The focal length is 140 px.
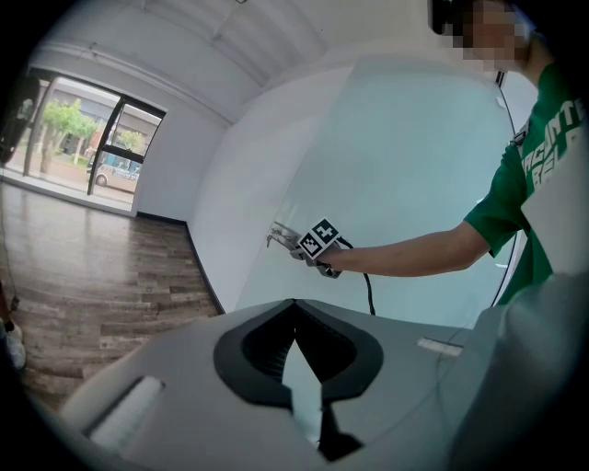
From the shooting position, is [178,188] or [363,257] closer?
[363,257]

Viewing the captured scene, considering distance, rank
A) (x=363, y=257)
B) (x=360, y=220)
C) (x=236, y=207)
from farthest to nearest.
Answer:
(x=236, y=207) > (x=360, y=220) > (x=363, y=257)

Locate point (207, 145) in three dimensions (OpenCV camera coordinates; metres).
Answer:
(-1.490, -1.472, 1.901)

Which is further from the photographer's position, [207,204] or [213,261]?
[207,204]

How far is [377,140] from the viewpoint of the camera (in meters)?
0.56

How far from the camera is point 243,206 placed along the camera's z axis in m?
1.13

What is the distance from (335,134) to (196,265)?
1.95 meters

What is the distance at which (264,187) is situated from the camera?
3.350 ft

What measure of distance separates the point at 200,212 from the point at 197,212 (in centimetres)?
16.0

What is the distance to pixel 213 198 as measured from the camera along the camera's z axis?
5.171 ft

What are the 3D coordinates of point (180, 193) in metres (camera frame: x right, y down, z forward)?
(-1.942, -0.657, 1.919)

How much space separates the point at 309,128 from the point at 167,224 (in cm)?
257.6

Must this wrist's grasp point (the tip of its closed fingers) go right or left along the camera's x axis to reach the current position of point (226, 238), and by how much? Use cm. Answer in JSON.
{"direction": "left", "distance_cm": 63.8}

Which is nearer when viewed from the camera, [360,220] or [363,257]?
[363,257]

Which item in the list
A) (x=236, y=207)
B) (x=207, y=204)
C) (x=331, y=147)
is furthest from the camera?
(x=207, y=204)

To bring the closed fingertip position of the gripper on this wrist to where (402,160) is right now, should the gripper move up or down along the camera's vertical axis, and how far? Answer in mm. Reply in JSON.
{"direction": "up", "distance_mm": 373}

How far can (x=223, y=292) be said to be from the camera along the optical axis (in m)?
1.10

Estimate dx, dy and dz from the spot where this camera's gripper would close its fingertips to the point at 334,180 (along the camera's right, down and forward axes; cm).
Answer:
(19.1, -31.6, 55.8)

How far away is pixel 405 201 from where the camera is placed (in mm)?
467

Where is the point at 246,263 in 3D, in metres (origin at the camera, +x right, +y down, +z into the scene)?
(-0.364, 0.232, 0.982)

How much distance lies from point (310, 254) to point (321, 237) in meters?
0.05

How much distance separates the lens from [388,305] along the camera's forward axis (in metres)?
0.44

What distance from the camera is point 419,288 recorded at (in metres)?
0.39

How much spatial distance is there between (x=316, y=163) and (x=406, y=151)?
474 millimetres

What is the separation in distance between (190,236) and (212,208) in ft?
2.56

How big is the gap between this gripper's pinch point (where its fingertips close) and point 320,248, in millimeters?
207

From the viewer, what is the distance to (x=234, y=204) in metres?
1.23
